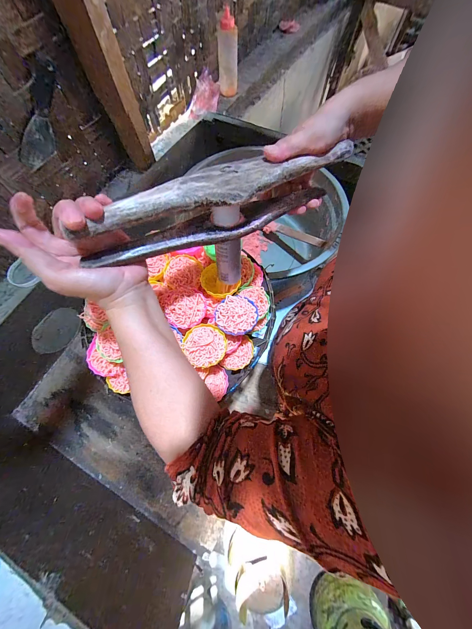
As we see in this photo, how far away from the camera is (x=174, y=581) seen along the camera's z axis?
37.4 centimetres

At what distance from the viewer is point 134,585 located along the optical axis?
0.335 metres

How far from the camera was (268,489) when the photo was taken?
17.9 cm

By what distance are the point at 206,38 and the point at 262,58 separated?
335 millimetres

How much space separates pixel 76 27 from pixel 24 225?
0.517 m

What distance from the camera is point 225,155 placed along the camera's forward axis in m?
0.628

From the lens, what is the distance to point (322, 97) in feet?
4.596

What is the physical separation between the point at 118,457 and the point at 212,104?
111.5cm

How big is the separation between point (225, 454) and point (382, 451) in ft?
0.407

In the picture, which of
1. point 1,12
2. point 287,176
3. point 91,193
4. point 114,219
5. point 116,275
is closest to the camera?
point 114,219

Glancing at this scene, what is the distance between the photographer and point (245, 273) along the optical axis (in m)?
0.377

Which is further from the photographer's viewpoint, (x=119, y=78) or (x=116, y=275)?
(x=119, y=78)

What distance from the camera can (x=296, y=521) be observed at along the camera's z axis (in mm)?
163

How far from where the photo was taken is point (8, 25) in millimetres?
376

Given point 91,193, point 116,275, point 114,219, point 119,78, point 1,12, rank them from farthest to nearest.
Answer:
point 91,193 → point 119,78 → point 1,12 → point 116,275 → point 114,219

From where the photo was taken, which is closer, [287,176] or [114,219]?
[114,219]

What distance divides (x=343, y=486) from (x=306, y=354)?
0.473ft

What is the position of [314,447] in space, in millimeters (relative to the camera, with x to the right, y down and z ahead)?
(61, 103, 180)

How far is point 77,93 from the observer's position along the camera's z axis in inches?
19.87

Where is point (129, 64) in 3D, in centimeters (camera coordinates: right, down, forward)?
(-26.6, -62.2, 57.7)

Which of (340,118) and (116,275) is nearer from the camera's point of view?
(116,275)

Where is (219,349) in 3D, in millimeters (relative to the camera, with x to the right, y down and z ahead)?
(-23, 49, 317)

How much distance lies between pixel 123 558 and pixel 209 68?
129.2 centimetres
